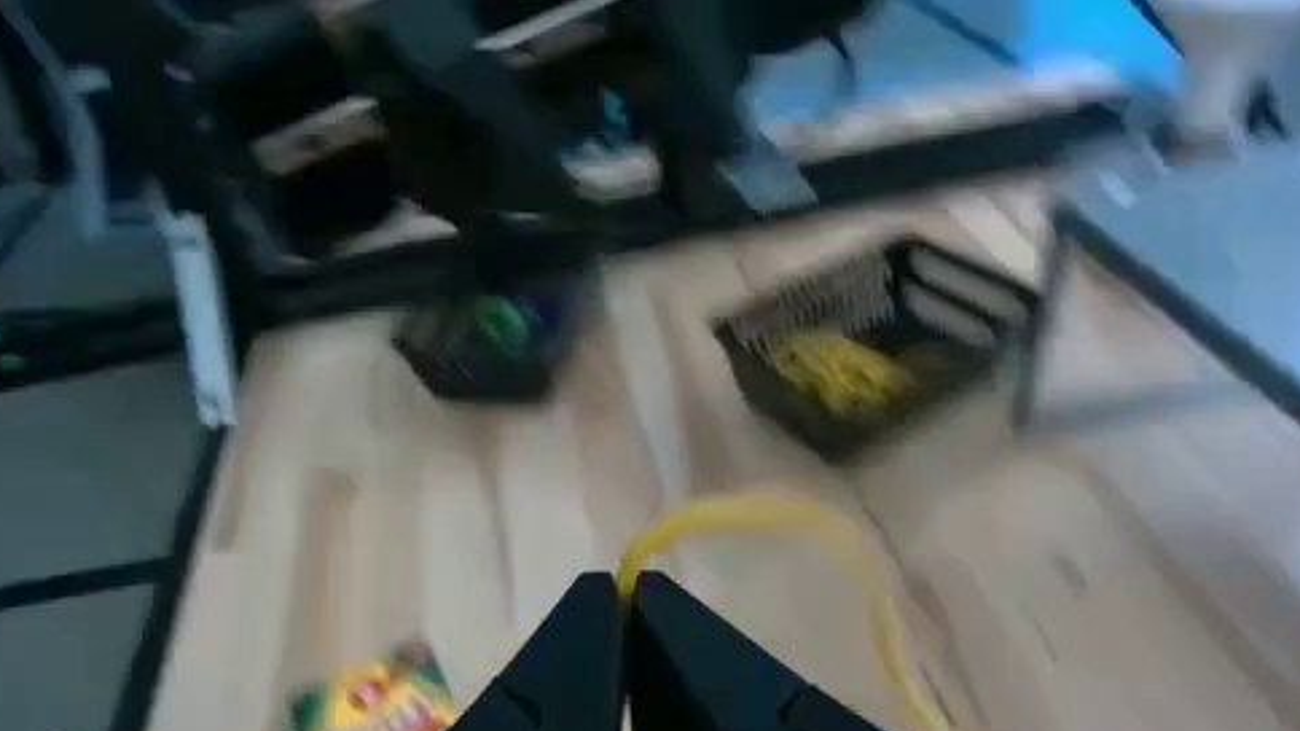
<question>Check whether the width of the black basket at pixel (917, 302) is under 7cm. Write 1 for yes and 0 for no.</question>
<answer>0</answer>
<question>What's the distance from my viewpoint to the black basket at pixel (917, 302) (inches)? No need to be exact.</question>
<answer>About 21in</answer>
